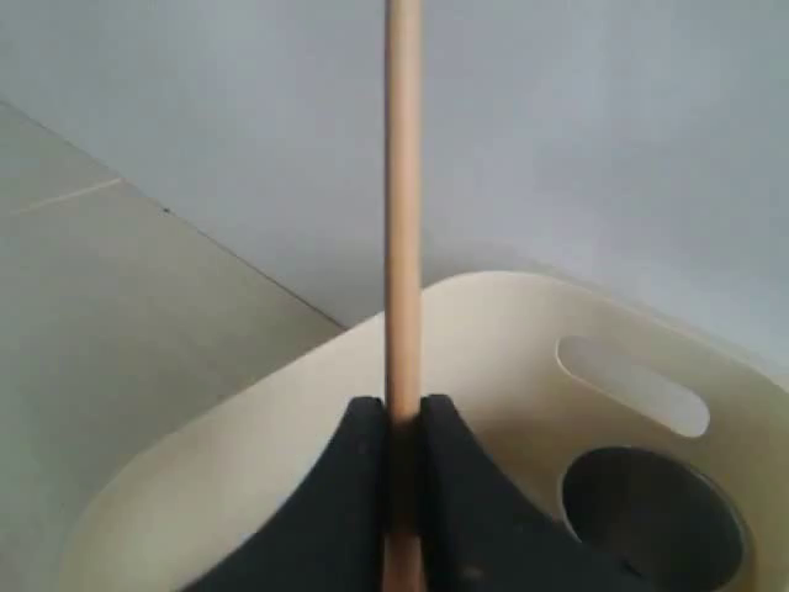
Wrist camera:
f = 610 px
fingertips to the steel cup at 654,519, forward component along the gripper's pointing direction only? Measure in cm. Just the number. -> 11.5
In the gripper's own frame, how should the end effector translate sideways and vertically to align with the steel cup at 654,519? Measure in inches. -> right by 4.6; down by 4.9
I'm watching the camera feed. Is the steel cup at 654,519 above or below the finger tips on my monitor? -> below
